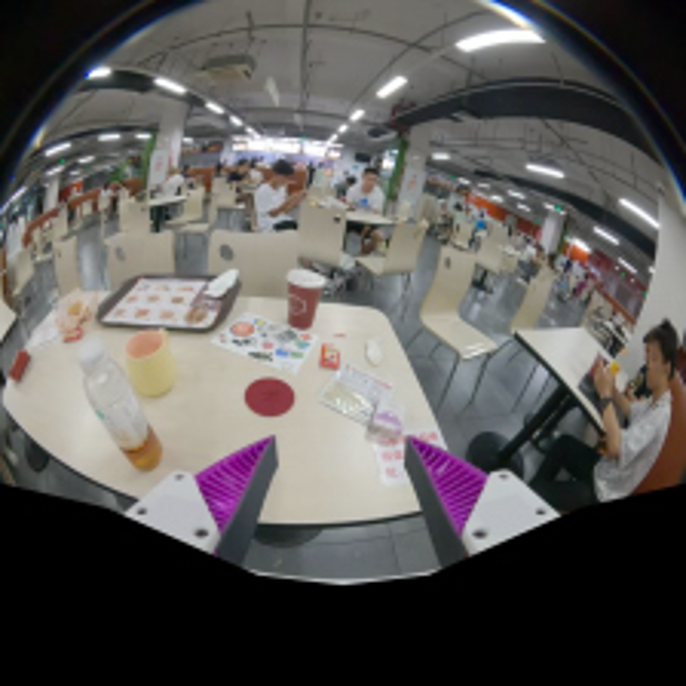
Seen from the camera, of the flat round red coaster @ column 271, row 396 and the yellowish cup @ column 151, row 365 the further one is the flat round red coaster.
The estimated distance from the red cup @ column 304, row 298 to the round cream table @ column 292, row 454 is thirty-five centimetres.
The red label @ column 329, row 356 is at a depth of fifty-eight centimetres.
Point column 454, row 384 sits one hundred eighty-six centimetres from the camera.
